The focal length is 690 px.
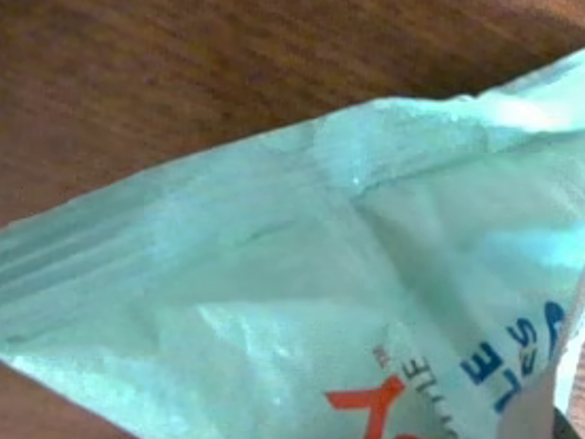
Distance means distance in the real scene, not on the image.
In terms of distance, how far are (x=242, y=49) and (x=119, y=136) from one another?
0.019 meters

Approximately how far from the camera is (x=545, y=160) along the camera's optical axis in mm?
92

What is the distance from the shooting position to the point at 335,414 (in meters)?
0.074

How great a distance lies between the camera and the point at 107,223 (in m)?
0.090

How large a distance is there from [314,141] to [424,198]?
1.6 centimetres

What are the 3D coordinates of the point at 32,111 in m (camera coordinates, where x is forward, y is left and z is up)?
(0.090, 0.031, 0.013)

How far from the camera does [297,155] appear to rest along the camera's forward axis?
89 millimetres

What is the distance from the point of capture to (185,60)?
0.295 feet

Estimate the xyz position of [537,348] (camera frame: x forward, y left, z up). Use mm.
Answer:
(75, -28, -15)

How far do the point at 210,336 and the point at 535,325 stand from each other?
0.038 metres

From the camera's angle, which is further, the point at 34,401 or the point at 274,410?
the point at 34,401

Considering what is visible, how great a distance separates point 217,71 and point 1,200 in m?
0.031

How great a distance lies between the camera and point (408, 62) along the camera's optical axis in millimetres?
92

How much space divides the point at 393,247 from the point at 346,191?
0.033 feet

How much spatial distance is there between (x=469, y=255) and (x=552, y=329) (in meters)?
0.013

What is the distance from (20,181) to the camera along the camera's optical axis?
0.092 metres

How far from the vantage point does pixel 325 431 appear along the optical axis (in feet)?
0.241

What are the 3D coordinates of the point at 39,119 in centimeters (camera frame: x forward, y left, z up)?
(9.1, 3.1, 1.2)

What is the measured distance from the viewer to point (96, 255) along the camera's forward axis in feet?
0.294
